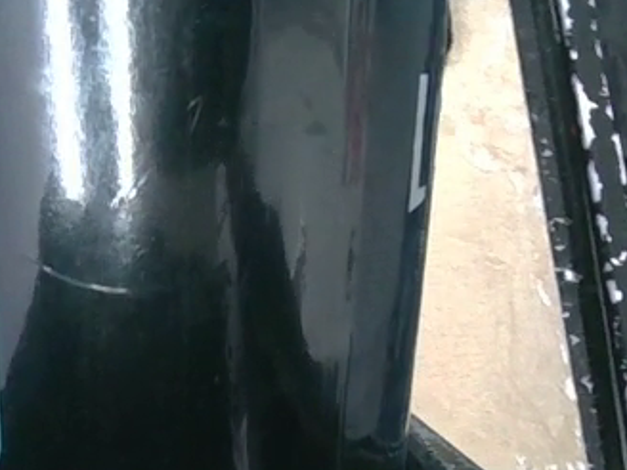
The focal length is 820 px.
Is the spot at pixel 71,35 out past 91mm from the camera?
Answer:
No
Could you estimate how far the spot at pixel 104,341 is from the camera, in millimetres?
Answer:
74
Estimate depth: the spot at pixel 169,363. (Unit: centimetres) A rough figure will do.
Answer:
7
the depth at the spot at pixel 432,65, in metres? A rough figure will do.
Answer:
0.08
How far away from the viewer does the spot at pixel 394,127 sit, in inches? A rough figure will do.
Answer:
3
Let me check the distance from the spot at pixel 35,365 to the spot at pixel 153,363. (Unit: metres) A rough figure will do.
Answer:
0.01
